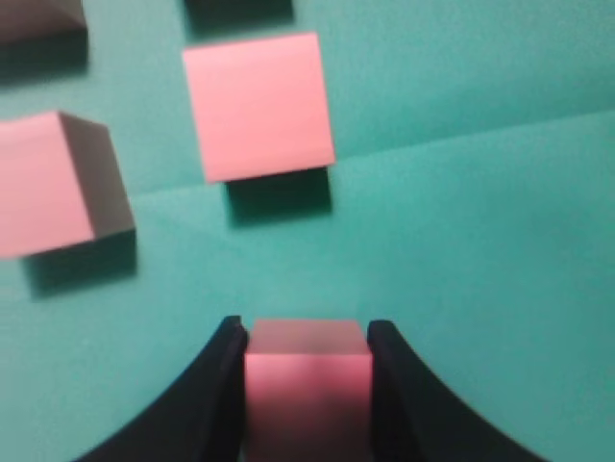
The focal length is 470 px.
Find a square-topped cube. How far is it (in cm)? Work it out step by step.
Pixel: (258, 105)
Edge pixels: (250, 39), (269, 174)
Size in the image = sqrt((269 - 250)**2 + (174 - 39)**2) = 136 px
Physical size ~ 2.9 cm
Depth = focal length * physical size / size in the image = 470 * 2.9 / 136 = 10.0 cm
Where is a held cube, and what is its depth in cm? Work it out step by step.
Pixel: (306, 380)
Edge pixels: (245, 390), (371, 390)
Size in the image = 371 - 245 = 126 px
Physical size ~ 2.8 cm
Depth = focal length * physical size / size in the image = 470 * 2.8 / 126 = 10.4 cm
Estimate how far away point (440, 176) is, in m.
0.138
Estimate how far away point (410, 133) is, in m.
0.137
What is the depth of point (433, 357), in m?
0.145
